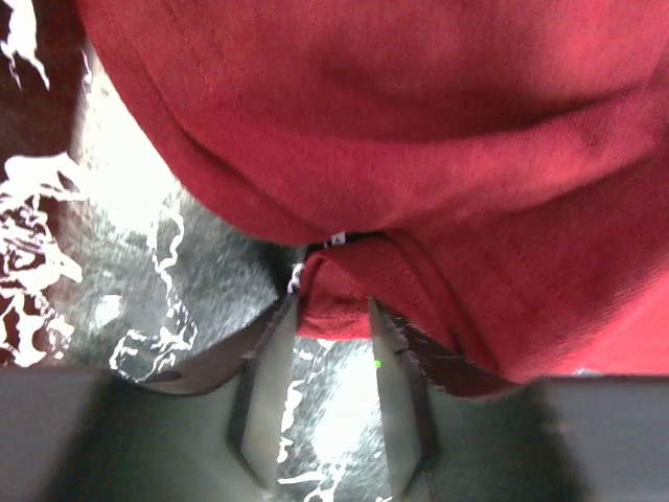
Between point <364, 194> and point <427, 386>, the lens is nearest to point <427, 386>.
Judging by eye, point <190, 354> is 15.9 centimeters from the camera.
The distance from the camera to point <616, 346> is 16.8 centimeters.
Point <286, 137> appears at a camera distance of 11.4 centimeters.
Seen from the camera, point <155, 290> lies at a depth of 14.3 centimeters.
